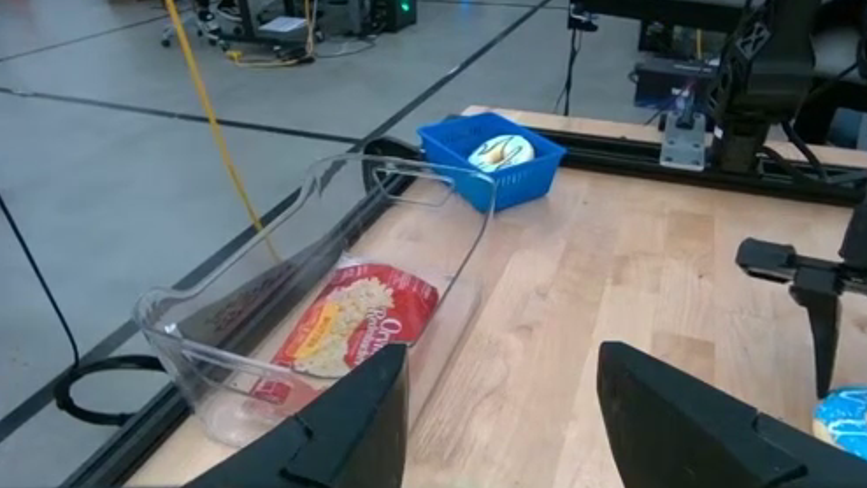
Prompt: How far ahead of your fingertips is the red food packet, counting only the way the gripper faces? [millimetres]
Response: About 318 mm

Prompt: Tell me the sideways distance I'd have to cover to line up with the red food packet. [millimetres]
Response: Left by 73 mm

